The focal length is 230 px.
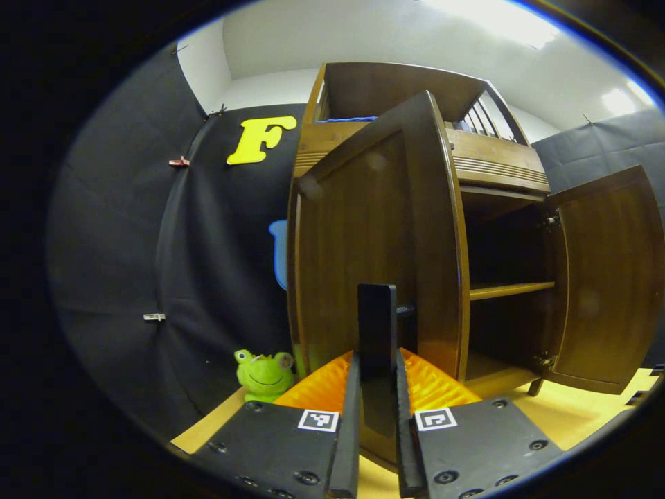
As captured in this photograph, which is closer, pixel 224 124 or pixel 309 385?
pixel 309 385

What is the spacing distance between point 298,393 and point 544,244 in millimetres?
568

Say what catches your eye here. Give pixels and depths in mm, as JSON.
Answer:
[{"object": "green frog toy", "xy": [264, 375], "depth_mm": 430}]

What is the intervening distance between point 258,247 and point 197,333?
0.506 m

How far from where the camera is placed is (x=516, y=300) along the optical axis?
43.6 cm

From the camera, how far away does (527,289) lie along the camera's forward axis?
30.8cm

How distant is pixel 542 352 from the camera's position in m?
0.290

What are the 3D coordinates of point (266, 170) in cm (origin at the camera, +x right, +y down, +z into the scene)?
(-28.8, -36.7, 85.0)

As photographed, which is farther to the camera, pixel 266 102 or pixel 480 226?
pixel 266 102

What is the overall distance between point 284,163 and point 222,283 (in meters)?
0.598

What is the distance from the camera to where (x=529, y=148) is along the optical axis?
1.096ft

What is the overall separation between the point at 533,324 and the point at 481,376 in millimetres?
214

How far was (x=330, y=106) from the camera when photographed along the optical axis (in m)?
0.725

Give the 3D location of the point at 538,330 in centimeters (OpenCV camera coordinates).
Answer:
(48.5, 22.8, 32.6)

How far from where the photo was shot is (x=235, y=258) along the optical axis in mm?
806

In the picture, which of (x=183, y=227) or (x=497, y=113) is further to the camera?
(x=497, y=113)

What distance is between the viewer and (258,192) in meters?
0.836

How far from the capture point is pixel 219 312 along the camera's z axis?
2.565 ft
